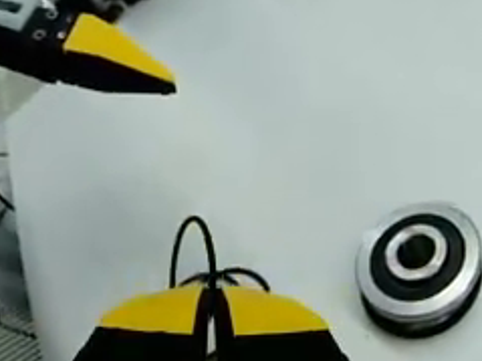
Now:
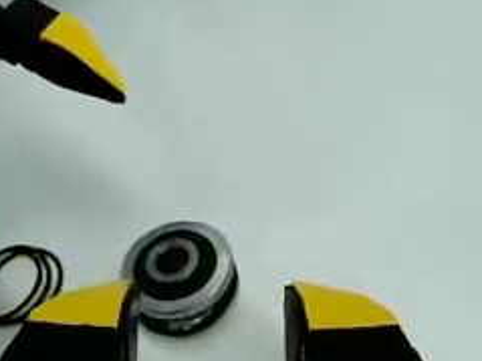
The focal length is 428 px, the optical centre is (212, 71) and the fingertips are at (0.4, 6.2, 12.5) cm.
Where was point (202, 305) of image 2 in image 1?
[453, 302]
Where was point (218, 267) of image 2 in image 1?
[466, 261]
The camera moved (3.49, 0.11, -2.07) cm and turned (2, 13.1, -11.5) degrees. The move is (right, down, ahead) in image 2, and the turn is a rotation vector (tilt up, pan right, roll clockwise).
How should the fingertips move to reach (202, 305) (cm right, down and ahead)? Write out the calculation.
Match in image 1: (453, 302)
Lens distortion: too large to triangulate
Depth ~ 12.7 cm
Right of the camera ~ -0.3 cm
Down from the camera ~ 7.8 cm
Offset = (right, down, depth) - fingertips = (-0.3, 7.8, 12.7) - (0.4, 6.2, 12.5) = (-0.7, 1.6, 0.2) cm
Between the fingers? maybe
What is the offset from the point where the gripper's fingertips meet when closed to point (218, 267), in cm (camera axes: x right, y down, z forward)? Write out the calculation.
Match in image 1: (466, 261)
Lens distortion: too large to triangulate
Depth ~ 13.7 cm
Right of the camera ~ 0.2 cm
Down from the camera ~ 6.8 cm
Offset = (right, down, depth) - fingertips = (0.2, 6.8, 13.7) - (0.4, 6.2, 12.5) = (-0.2, 0.6, 1.2) cm
Between the fingers? maybe
